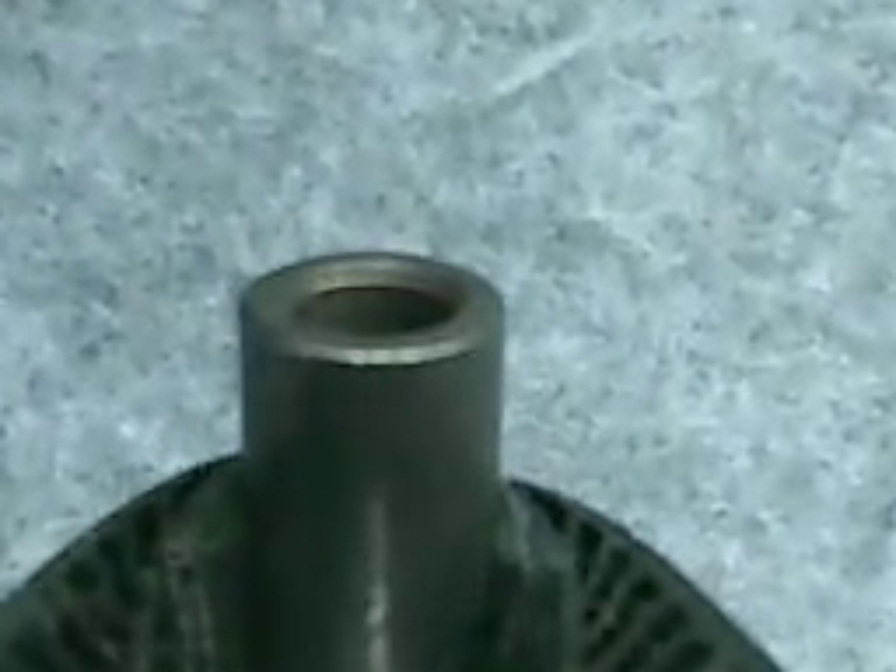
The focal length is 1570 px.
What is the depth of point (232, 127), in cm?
15.3
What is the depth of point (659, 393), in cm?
15.5
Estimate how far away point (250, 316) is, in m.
0.108
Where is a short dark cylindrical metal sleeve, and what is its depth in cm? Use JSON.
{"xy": [369, 351], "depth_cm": 10.3}
